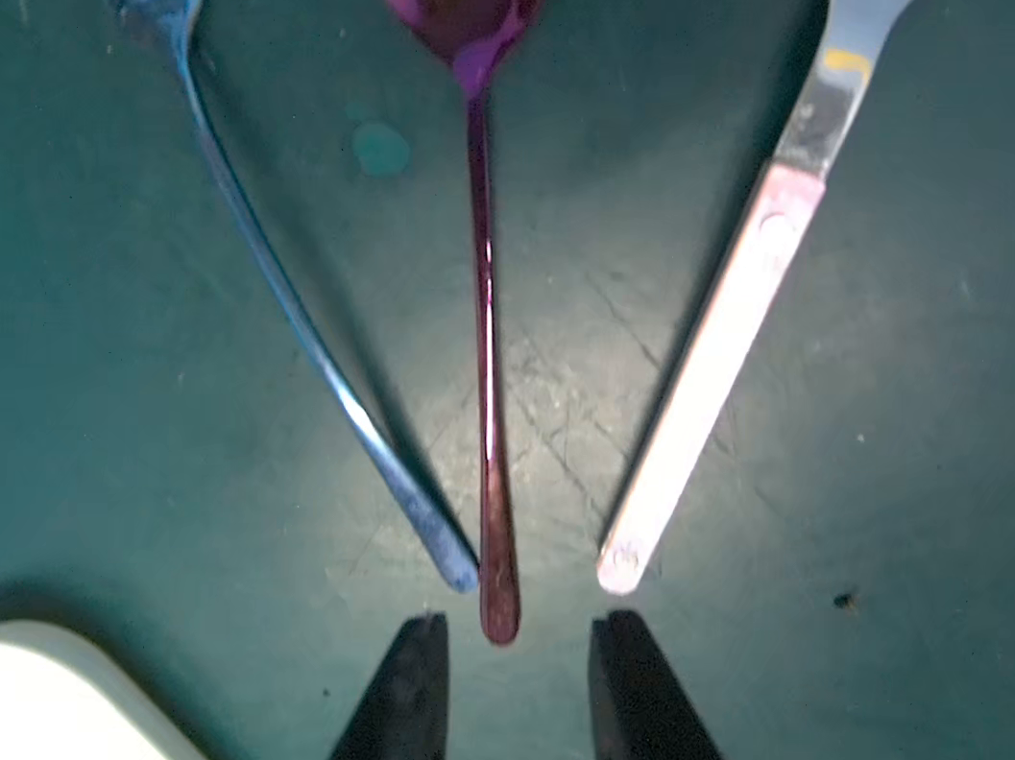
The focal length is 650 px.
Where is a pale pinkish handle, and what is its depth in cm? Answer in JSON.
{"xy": [779, 215], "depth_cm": 13.4}
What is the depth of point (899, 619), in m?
0.177
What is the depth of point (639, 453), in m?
0.168
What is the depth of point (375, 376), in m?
0.171
